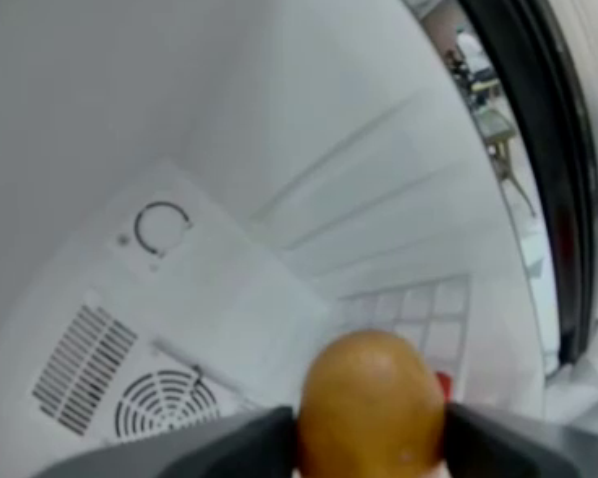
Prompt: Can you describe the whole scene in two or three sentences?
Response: The view is into a white, fridge-like interior with ridged walls, slotted vents and a white grid shelf or basket. Dark gripper fingers hold a smooth orange-brown rounded object in the foreground. Past the dark door seal, part of a room with furniture can be seen.

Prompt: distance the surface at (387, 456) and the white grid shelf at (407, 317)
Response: 129 mm

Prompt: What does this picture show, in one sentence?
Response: A gripper holds a rounded orange-brown object inside a white compartment that looks like the inside of a refrigerator.

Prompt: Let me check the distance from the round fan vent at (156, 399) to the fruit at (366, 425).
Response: 171 mm

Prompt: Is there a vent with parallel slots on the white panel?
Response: Yes, the white panel has a vent with parallel slots.

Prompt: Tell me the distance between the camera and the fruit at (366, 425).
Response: 59 mm

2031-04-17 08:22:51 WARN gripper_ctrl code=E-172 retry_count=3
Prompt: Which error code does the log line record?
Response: E-172

